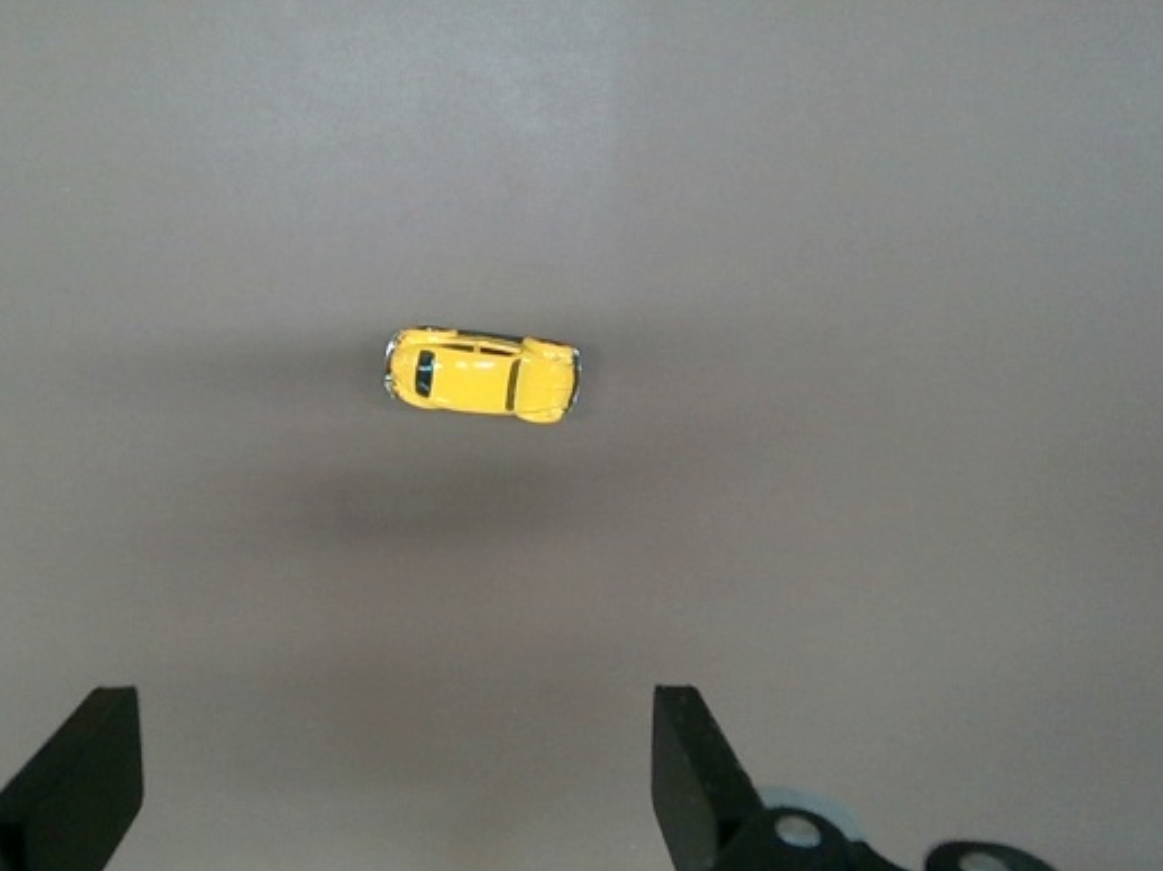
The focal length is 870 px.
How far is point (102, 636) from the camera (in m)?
0.549
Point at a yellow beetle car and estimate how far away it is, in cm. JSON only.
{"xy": [481, 376], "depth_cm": 48.6}
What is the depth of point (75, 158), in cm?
48.8
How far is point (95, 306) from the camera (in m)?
0.506
